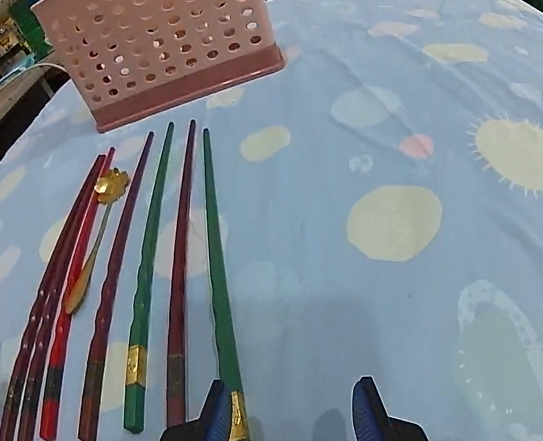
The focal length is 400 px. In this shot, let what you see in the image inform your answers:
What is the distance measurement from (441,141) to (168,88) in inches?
9.15

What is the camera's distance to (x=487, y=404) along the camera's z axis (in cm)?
11.4

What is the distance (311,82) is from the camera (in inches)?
11.68

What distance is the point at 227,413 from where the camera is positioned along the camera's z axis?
105mm

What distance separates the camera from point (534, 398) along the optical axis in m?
0.109

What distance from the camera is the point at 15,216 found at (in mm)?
310

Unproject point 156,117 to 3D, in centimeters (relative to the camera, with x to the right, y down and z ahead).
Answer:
(-10.0, -9.2, 33.5)

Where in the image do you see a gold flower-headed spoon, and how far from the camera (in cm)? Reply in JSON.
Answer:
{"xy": [94, 240], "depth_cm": 24.2}

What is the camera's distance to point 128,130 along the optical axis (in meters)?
0.338

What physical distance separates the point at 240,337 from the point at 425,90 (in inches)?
8.00

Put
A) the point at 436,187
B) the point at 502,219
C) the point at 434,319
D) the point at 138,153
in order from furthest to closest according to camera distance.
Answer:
the point at 138,153 > the point at 436,187 > the point at 502,219 > the point at 434,319

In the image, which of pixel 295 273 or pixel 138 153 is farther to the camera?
pixel 138 153

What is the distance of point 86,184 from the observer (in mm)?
294

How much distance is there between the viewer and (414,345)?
13.8cm

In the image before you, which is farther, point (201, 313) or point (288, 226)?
point (288, 226)

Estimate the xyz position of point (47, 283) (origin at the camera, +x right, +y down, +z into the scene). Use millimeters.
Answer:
(-145, 35, 228)

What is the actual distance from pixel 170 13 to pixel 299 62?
11.7cm

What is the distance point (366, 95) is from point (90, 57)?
231 mm
